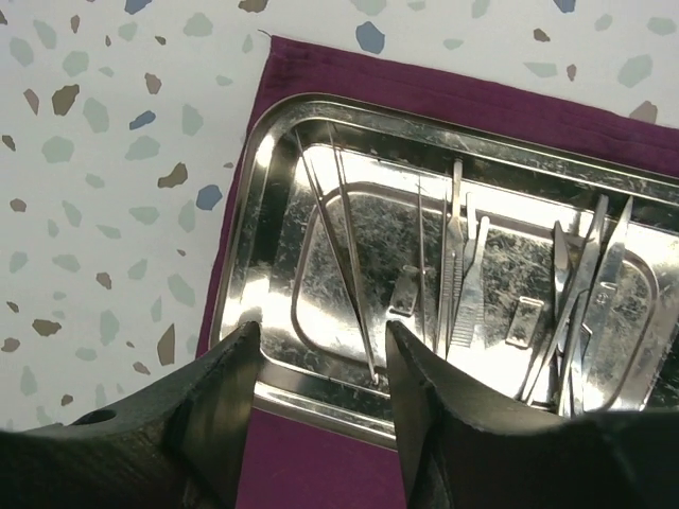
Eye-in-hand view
real distance the spot at pixel [595, 334] to the spot at pixel [17, 325] (meters) = 0.327
estimated depth of the spot at pixel [214, 163] (meters) = 0.217
distance from the spot at pixel [585, 221] to the spot at pixel [158, 331] (meters) = 0.233
depth at the spot at pixel [358, 304] (meters) = 0.215
the spot at pixel [595, 334] depth value (meters) = 0.200
measured distance the spot at pixel [214, 163] to the spot at pixel [205, 246] (meters) = 0.045
